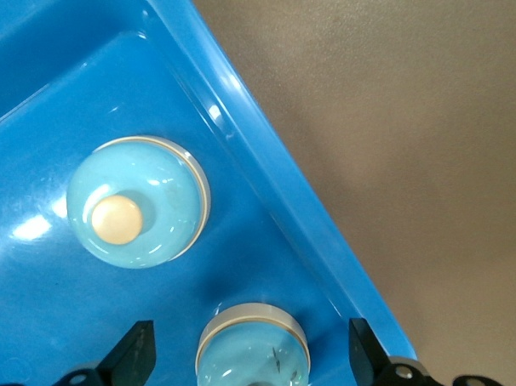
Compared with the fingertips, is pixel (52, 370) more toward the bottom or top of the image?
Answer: bottom
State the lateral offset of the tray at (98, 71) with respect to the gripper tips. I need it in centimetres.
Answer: left by 7.0 centimetres
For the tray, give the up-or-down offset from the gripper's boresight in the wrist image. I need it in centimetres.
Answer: up by 12.2 centimetres
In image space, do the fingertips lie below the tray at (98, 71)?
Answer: yes
